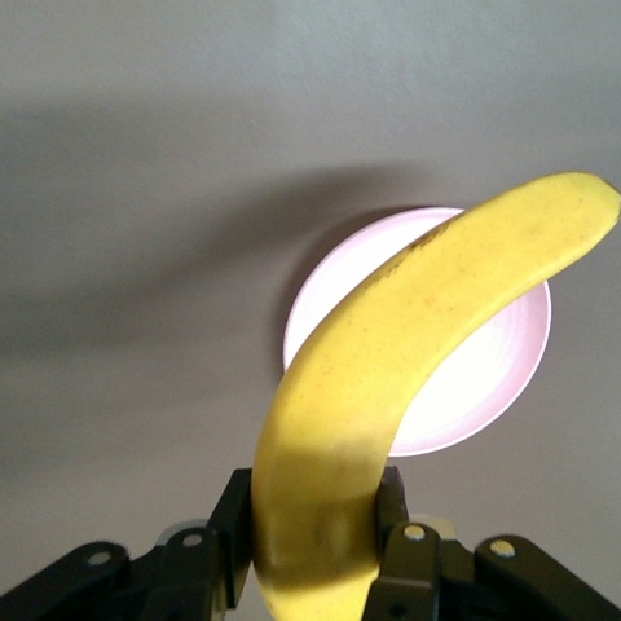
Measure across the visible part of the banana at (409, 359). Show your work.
True size ≈ 13.6 cm
Edge pixels: (261, 590), (521, 186)
Size in pixels = sqrt((521 - 261)^2 + (590 - 186)^2) = 480 px
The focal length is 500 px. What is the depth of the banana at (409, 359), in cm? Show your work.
Distance from the camera = focal length * true size / size in pixels = 500 * 13.6 / 480 = 14.2 cm
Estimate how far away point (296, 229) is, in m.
0.33
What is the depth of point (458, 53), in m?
0.30
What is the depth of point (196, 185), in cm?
30.3
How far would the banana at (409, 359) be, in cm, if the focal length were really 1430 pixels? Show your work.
Distance from the camera = focal length * true size / size in pixels = 1430 * 13.6 / 480 = 40.5 cm
